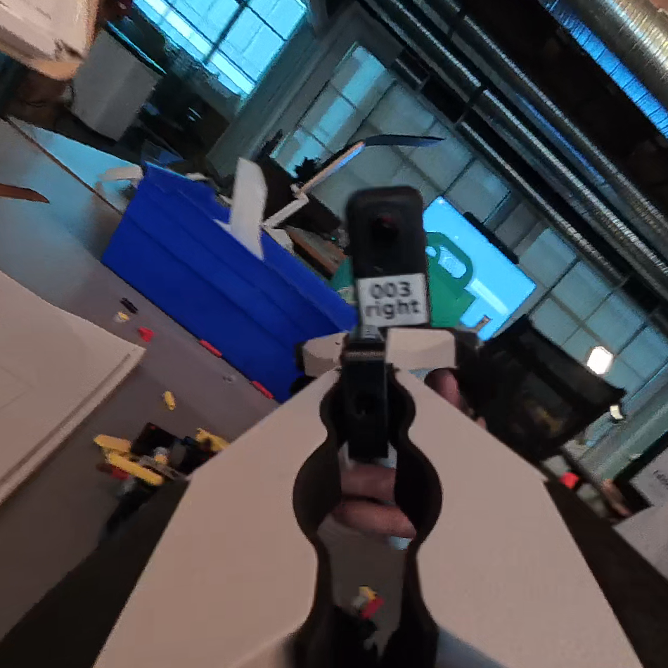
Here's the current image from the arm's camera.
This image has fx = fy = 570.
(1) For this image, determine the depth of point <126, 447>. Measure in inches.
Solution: approx. 12.6 inches
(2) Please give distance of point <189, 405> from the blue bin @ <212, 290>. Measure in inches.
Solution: approx. 6.1 inches
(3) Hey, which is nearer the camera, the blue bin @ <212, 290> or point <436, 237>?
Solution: the blue bin @ <212, 290>
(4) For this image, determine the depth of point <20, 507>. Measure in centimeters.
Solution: approx. 24.5 centimeters
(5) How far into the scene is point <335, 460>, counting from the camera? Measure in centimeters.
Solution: approx. 10.7 centimeters
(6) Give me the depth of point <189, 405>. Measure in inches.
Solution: approx. 17.3 inches
